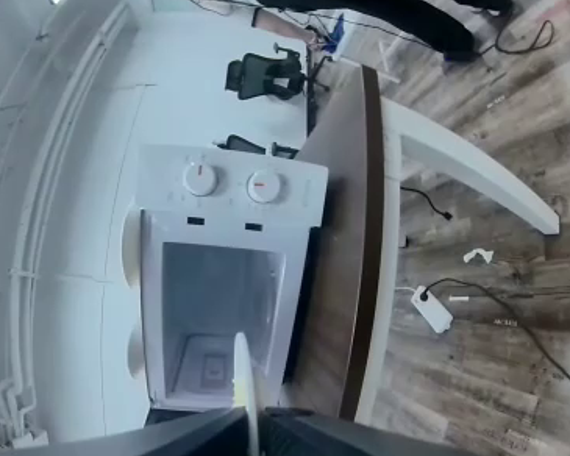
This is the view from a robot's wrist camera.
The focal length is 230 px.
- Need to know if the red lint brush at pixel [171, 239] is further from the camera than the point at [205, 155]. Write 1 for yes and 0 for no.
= Red lint brush not found
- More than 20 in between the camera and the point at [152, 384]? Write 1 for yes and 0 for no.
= 0
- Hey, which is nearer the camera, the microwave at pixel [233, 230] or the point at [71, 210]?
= microwave at pixel [233, 230]
